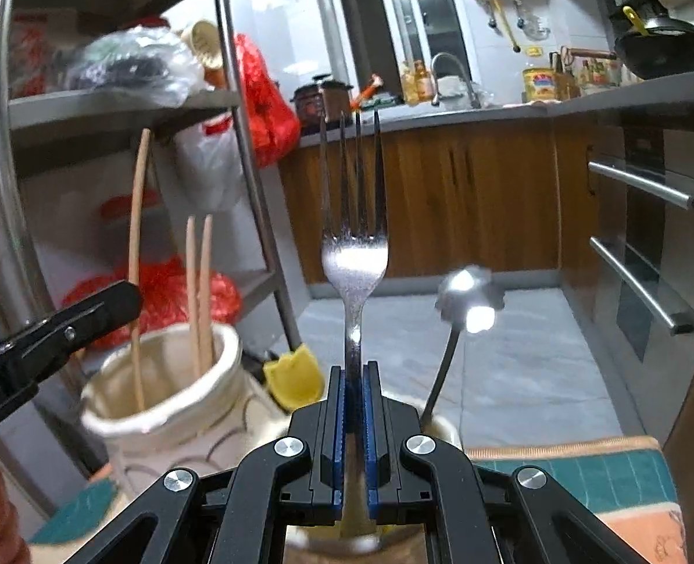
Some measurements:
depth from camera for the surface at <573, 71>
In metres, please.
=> 1.232 metres, roughly.
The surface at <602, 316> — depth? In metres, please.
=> Its depth is about 0.847 metres.
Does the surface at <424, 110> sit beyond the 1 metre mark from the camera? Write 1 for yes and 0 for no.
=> 1
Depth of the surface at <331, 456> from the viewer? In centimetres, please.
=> It's 7.6 centimetres away.
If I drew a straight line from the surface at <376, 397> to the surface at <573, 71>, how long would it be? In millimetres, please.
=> Close to 1870 millimetres.
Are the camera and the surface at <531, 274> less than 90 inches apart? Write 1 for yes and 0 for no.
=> 1
